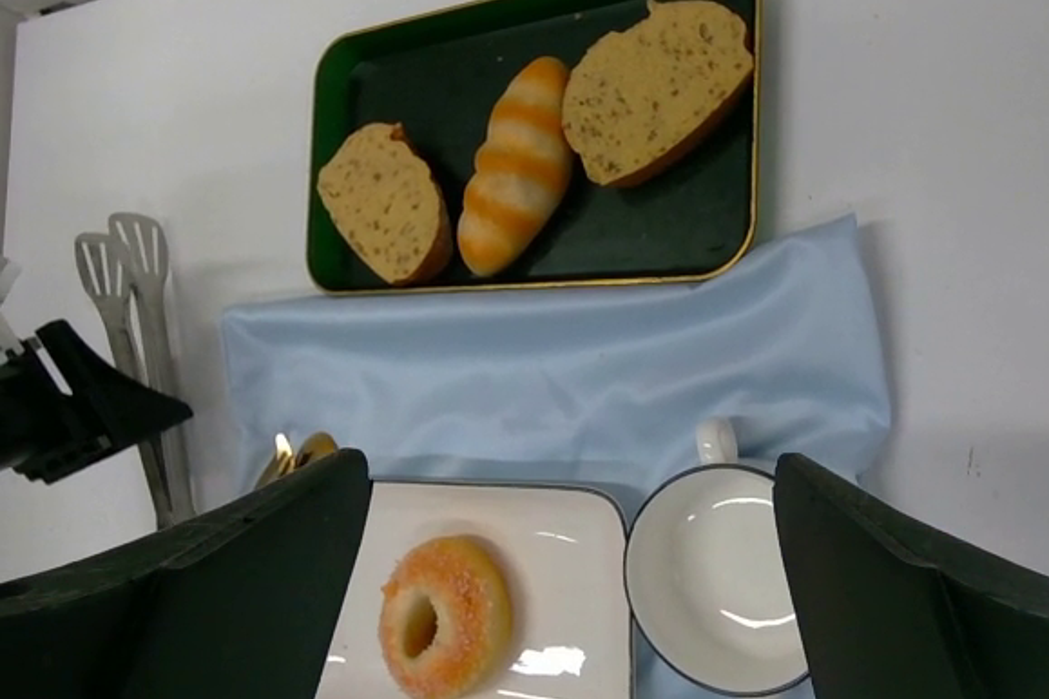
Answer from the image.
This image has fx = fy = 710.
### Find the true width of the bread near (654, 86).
0.109 metres

